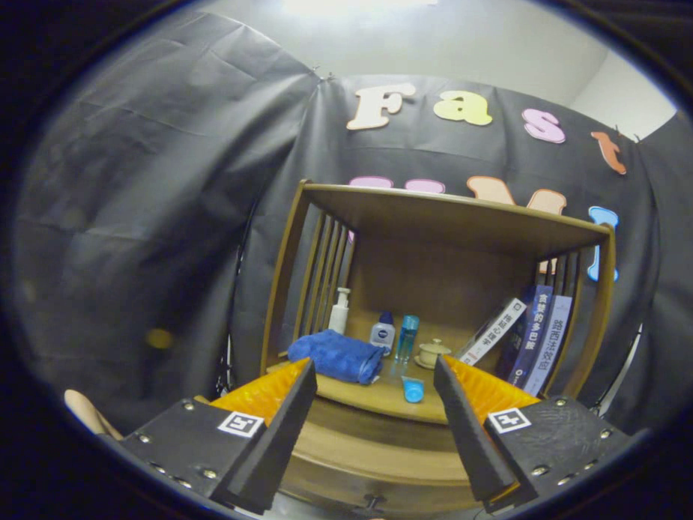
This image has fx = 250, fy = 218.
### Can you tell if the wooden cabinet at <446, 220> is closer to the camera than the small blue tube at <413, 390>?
no

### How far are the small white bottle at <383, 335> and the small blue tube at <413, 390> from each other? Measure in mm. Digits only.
243

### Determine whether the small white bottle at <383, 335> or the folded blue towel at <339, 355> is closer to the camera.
folded blue towel

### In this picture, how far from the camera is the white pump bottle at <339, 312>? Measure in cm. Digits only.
62.1

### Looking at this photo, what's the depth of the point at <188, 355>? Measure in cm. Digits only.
62.9

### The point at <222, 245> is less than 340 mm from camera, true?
no

